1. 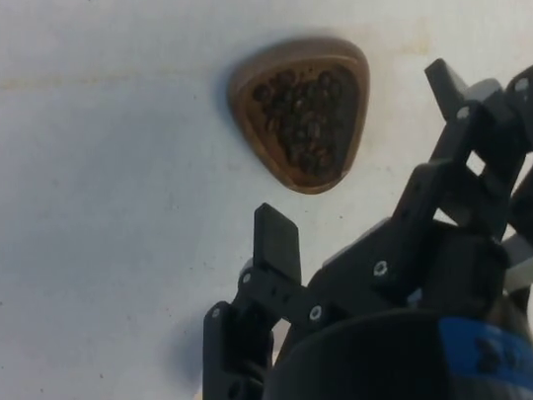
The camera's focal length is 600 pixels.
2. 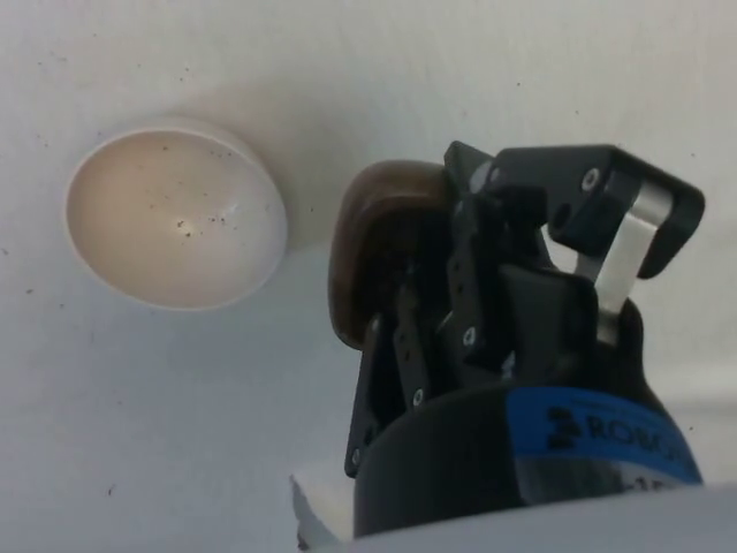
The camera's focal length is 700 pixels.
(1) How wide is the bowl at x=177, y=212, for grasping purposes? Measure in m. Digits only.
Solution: 0.118
